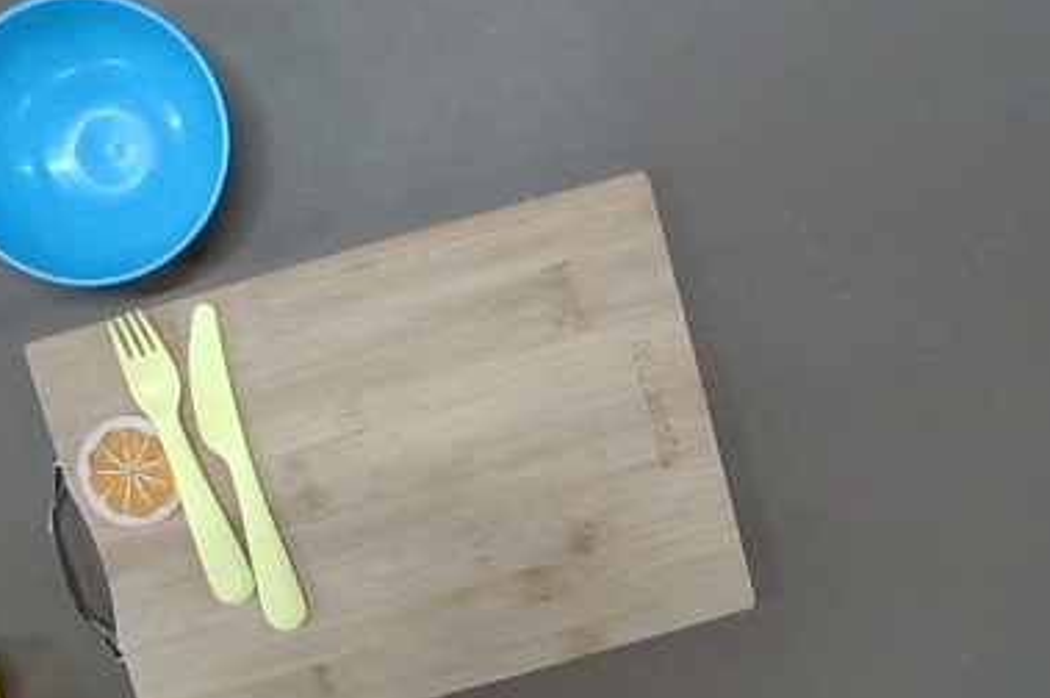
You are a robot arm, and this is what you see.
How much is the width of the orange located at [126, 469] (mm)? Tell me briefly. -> Close to 46 mm.
